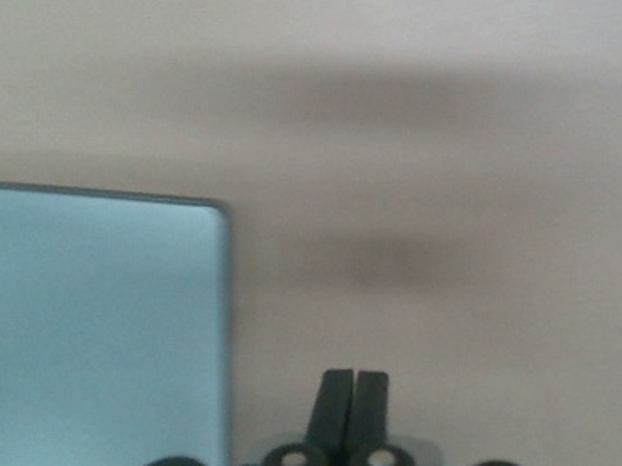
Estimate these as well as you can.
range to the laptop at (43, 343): 0.39m
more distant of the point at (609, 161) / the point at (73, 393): The point at (73, 393)
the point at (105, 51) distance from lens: 0.34m
